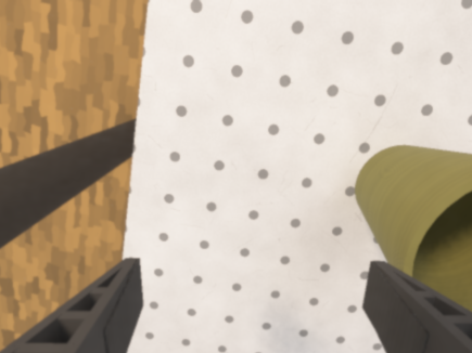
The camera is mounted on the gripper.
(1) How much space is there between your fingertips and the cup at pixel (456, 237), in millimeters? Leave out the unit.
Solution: 121
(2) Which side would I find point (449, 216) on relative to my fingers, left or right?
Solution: right
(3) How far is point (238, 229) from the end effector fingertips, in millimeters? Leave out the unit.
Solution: 102
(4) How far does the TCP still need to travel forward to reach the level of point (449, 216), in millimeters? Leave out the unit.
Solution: 73
